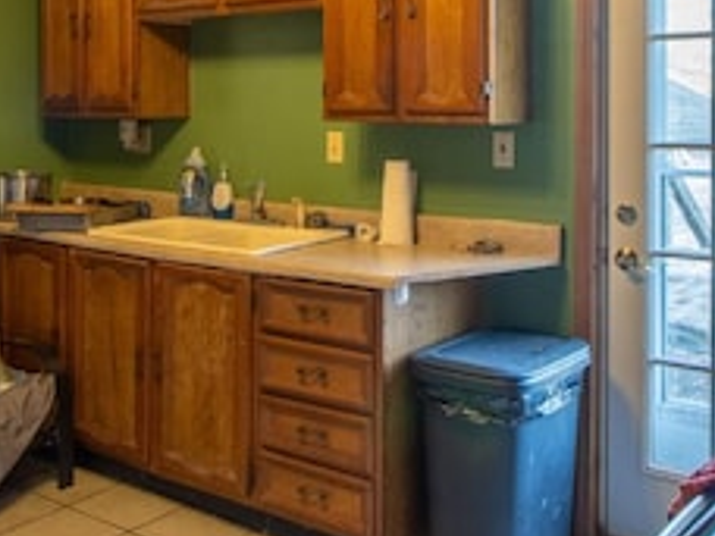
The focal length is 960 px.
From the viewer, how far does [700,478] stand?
4.92 ft

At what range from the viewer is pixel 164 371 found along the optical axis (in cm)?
335

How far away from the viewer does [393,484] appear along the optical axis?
116 inches

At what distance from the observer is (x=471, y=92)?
2.93 m

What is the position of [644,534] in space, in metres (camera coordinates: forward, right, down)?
(3.22, 0.86, 0.79)

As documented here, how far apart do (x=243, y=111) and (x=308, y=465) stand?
1483 millimetres

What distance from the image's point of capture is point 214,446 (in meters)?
3.26

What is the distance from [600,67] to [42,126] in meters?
2.55

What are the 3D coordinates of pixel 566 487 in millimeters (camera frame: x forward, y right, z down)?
(3085, 607, 630)

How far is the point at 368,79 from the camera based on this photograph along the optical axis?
10.3ft

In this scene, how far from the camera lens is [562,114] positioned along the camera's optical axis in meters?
3.09

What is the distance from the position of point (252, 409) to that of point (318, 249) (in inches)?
22.0

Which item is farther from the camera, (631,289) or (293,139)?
(293,139)

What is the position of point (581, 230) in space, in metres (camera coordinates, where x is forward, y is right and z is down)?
(3.10, 0.69, -0.14)

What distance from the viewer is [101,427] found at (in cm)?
355

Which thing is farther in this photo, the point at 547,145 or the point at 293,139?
the point at 293,139

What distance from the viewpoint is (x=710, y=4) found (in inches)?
112

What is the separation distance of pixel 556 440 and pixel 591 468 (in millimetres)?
312

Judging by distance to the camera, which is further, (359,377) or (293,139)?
(293,139)

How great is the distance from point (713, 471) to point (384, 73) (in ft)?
6.15

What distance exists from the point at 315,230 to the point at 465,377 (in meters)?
1.01
